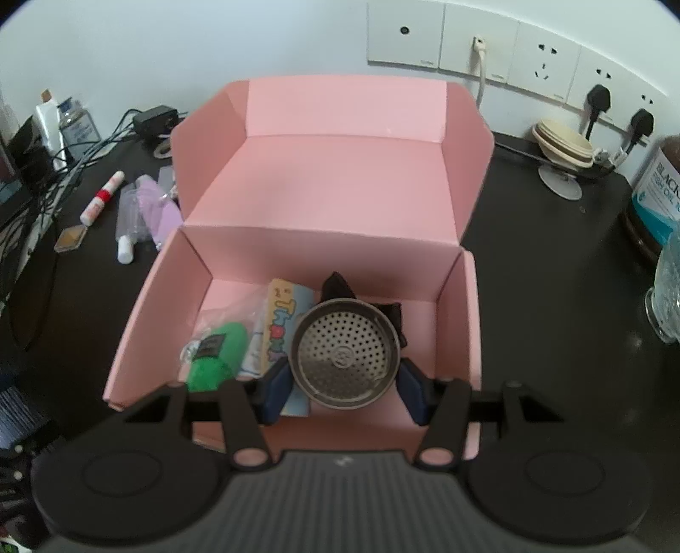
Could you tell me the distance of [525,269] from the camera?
219 millimetres

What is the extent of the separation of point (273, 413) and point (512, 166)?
334 millimetres

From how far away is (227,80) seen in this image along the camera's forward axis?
1.154 ft

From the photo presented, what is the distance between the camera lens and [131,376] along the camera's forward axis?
0.446 feet

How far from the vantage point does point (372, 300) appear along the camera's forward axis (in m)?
0.205

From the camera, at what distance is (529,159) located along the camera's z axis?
11.69 inches

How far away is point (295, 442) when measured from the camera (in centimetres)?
16.0

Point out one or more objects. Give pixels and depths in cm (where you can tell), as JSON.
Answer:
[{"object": "open pink box", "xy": [140, 323], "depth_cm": 14.5}, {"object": "printed card", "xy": [281, 323], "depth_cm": 17.5}, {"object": "clear bag", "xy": [217, 353]}, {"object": "glass", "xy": [670, 289]}, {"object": "round perforated metal strainer", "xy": [344, 357], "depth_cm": 12.9}, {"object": "fish oil bottle", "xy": [655, 200]}]

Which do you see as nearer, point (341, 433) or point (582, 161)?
point (341, 433)

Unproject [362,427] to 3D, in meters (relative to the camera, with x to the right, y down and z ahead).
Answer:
(0.012, 0.078, 0.166)

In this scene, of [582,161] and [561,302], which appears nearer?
[561,302]

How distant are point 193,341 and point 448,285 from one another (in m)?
0.165

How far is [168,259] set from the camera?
6.63 inches

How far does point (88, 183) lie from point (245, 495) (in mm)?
480

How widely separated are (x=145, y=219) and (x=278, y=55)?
26.3 centimetres

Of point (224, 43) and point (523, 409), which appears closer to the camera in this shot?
point (523, 409)

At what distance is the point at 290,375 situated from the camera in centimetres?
12.8

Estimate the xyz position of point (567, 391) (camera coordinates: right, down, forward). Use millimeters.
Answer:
(153, 69, 166)
